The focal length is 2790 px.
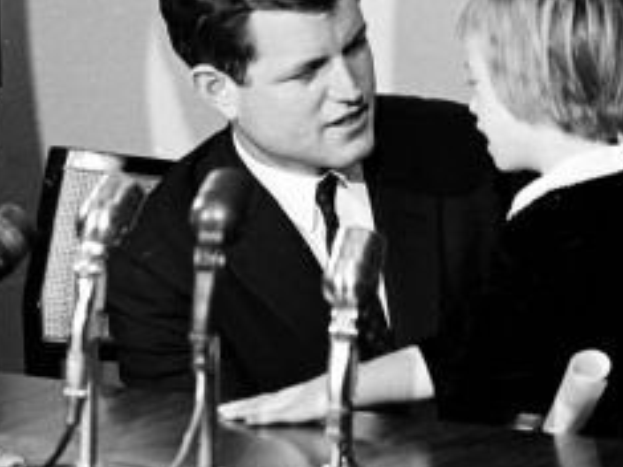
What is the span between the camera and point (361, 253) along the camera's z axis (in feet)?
8.62

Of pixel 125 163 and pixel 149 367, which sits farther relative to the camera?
pixel 125 163

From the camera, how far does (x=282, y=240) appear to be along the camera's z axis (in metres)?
3.56

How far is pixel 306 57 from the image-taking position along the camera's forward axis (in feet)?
11.6

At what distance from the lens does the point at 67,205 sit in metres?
4.26

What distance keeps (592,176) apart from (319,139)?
42cm

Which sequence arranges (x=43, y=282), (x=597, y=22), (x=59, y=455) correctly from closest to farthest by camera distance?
(x=59, y=455) → (x=597, y=22) → (x=43, y=282)

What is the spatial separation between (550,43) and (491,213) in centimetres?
41

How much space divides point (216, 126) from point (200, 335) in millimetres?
2466

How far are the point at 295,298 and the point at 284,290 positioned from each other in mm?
17

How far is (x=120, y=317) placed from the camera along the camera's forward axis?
362cm

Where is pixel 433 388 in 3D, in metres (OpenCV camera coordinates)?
(0.15, 0.19, 3.35)

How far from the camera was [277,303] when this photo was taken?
11.7 ft

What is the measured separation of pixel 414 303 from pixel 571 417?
19.8 inches

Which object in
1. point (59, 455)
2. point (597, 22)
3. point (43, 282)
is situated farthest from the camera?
point (43, 282)

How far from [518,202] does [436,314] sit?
1.04 feet

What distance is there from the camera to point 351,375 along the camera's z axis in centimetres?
267

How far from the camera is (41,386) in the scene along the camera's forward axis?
3.35 m

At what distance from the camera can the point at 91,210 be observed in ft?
8.99

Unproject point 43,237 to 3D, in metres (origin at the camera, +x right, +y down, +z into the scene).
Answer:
(-0.40, 0.01, 4.23)

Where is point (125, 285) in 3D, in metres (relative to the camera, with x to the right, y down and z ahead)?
(-0.24, 0.07, 3.61)

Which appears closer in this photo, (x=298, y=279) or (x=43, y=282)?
(x=298, y=279)

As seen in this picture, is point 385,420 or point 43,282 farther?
point 43,282
